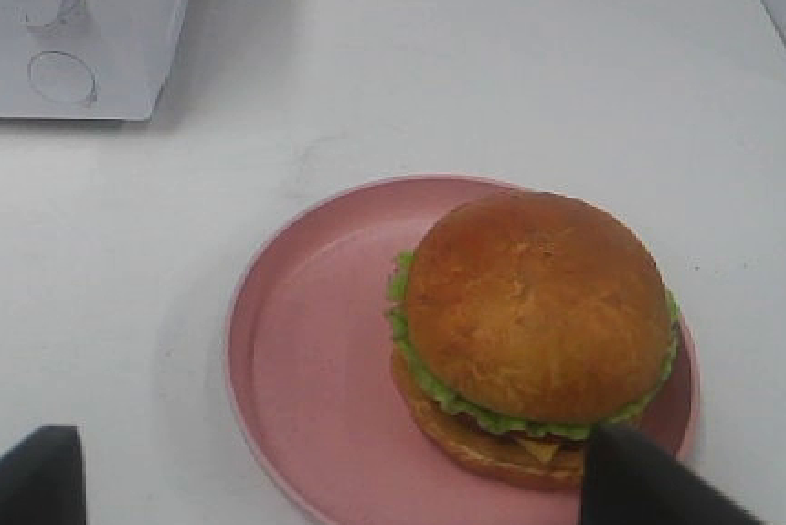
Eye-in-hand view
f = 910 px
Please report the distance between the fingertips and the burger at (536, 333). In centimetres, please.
Around 21.9 centimeters.

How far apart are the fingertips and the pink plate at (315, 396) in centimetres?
Around 29.5 centimeters.

